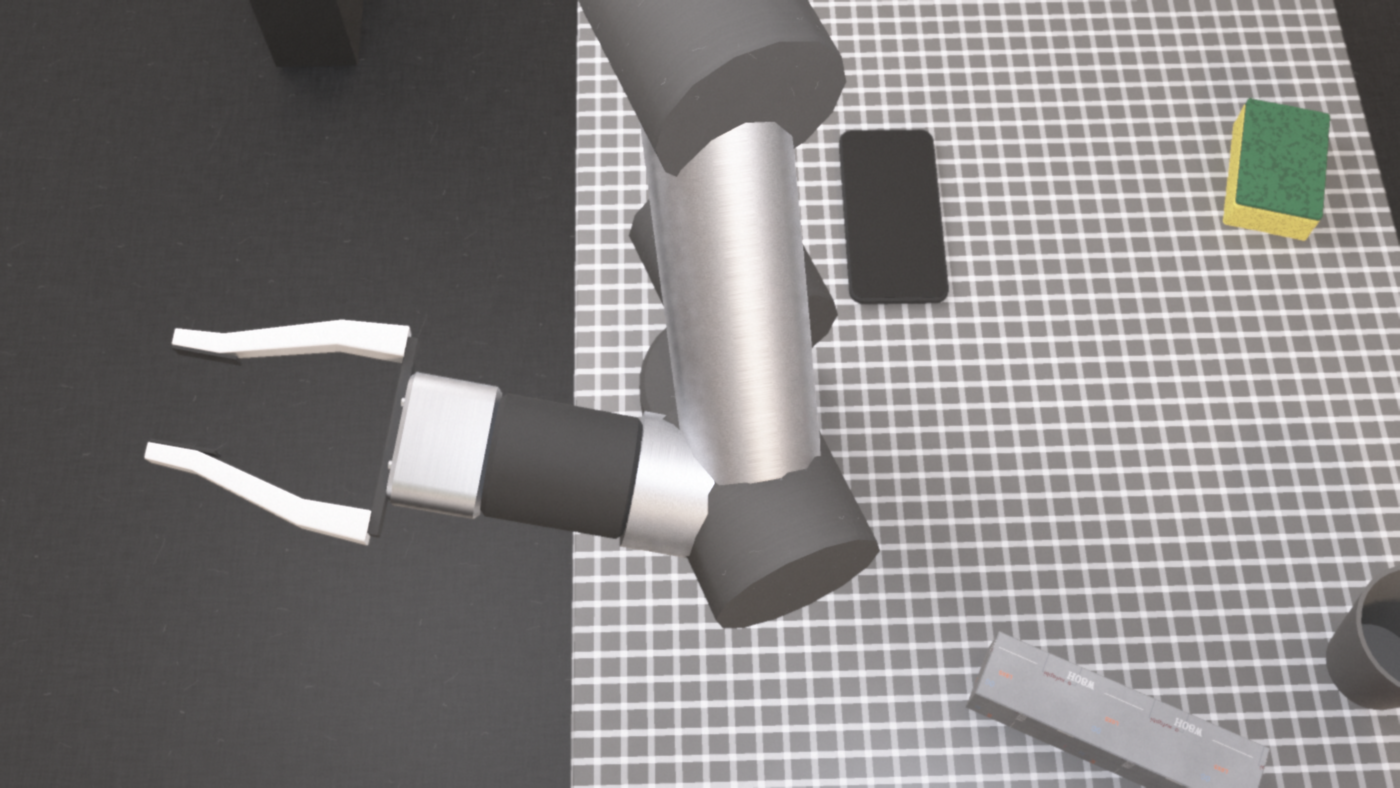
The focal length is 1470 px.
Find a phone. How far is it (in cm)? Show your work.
Location: (892, 217)
Opposite edges: (844, 220), (940, 213)
Size in the image = √((940 − 844)² + (220 − 213)²) = 96 px
Real size ≈ 7.6 cm
Distance = focal length × real size ÷ size in the image = 1470 × 7.6 ÷ 96 = 116.4 cm
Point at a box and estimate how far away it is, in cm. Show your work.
Location: (1109, 722)
Opposite edges: (1101, 767), (1135, 690)
Size in the image = √((1135 − 1101)² + (767 − 690)²) = 84 px
Real size ≈ 5.5 cm
Distance = focal length × real size ÷ size in the image = 1470 × 5.5 ÷ 84 = 96.2 cm
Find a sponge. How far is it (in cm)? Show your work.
Location: (1277, 169)
Opposite edges: (1229, 163), (1325, 174)
Size in the image = √((1325 − 1229)² + (174 − 163)²) = 97 px
Real size ≈ 7.2 cm
Distance = focal length × real size ÷ size in the image = 1470 × 7.2 ÷ 97 = 109.1 cm
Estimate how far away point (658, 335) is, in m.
1.080
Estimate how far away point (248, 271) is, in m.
1.929
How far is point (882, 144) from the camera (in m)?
1.182
